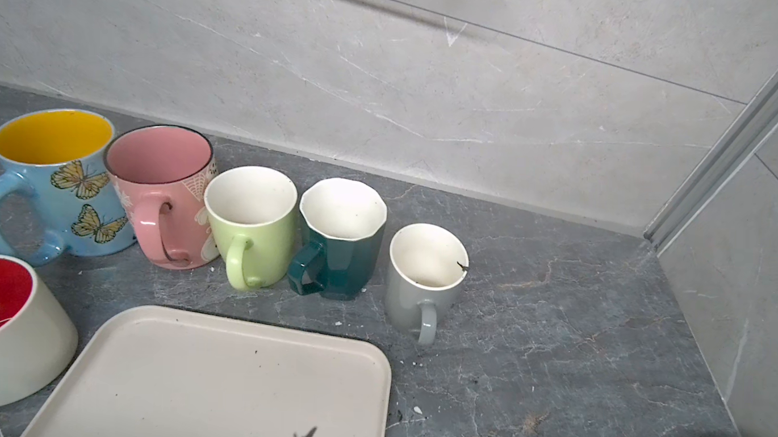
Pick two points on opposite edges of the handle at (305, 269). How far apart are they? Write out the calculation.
Real span ≈ 4.9 cm
Opposite edges: (303, 294), (308, 244)
Span in pixels = √((308 - 303)² + (294 - 244)²) = 50 px
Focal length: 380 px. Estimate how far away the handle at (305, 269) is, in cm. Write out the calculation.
Distance = focal length · real span / span in pixels = 380 · 4.9 / 50 = 37.2 cm
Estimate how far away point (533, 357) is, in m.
0.462
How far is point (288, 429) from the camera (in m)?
0.343
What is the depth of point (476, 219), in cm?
60.1
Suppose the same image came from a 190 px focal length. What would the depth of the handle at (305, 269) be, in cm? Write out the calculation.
Distance = focal length · real span / span in pixels = 190 · 4.9 / 50 = 18.6 cm
